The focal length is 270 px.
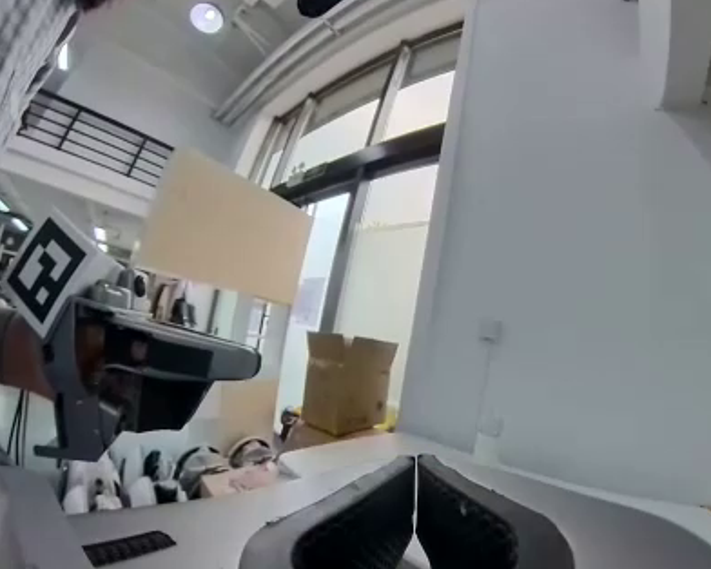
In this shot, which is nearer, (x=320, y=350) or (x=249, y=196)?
(x=320, y=350)

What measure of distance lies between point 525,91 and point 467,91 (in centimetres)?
37.9

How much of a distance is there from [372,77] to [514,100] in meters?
2.48

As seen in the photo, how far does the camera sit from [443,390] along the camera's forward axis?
1.04 metres

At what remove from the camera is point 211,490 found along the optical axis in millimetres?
758

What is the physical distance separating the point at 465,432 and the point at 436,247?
2.743 feet

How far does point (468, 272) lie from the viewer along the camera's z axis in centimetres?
111.8

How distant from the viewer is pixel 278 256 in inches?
69.68

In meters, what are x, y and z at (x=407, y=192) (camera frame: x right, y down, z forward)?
(0.362, -0.680, 1.971)

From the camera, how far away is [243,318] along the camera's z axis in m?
1.69

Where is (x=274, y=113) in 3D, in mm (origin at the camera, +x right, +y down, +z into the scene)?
(-1445, -2917, 4435)

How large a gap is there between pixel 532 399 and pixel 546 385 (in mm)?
76

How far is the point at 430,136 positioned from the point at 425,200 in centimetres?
47.5

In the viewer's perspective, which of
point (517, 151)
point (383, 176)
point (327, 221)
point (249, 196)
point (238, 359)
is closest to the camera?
point (238, 359)

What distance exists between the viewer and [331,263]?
229.0 cm

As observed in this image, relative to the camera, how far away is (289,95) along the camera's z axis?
13.139ft

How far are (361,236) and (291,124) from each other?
3.23 metres

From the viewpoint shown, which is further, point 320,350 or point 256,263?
point 256,263

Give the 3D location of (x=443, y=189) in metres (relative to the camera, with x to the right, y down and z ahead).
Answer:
(0.430, -0.494, 1.326)

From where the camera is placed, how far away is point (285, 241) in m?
1.80

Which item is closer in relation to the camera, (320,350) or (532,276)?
(532,276)

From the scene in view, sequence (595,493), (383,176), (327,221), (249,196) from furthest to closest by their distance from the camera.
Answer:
1. (327,221)
2. (383,176)
3. (249,196)
4. (595,493)

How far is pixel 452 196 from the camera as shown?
1293 mm
